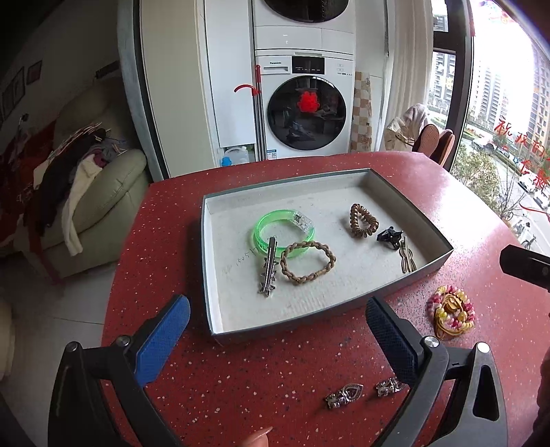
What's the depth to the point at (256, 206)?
12.6 in.
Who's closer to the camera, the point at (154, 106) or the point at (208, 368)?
The point at (208, 368).
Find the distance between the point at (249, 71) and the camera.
36.0 in.
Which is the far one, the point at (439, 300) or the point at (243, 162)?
The point at (243, 162).
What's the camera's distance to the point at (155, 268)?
9.8 in.
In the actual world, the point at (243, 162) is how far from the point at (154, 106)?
25.9 in.
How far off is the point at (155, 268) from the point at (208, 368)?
6.1 in.
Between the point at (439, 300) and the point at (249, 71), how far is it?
50.2 in.
